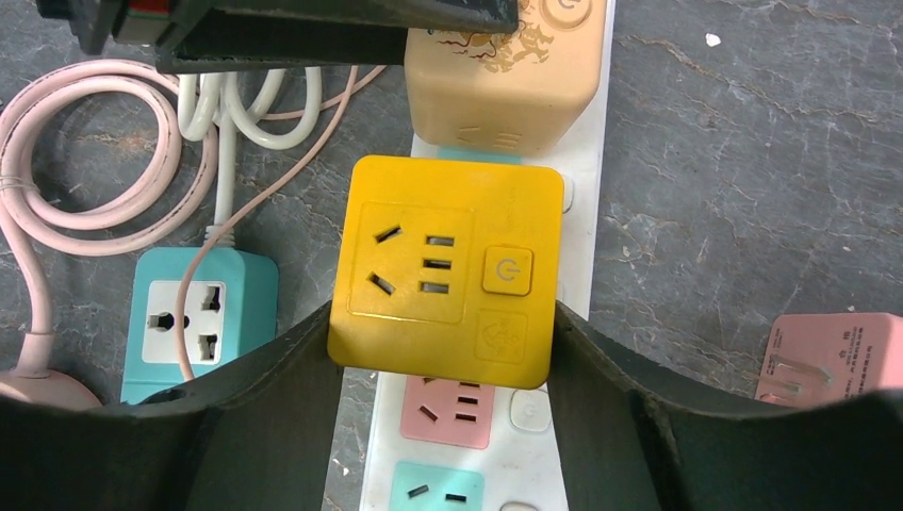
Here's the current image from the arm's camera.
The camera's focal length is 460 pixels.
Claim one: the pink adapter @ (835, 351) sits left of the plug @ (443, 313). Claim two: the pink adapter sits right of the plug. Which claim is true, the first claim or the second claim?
the second claim
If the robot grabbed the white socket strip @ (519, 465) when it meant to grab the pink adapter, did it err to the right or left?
left
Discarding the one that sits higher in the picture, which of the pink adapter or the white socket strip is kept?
the white socket strip
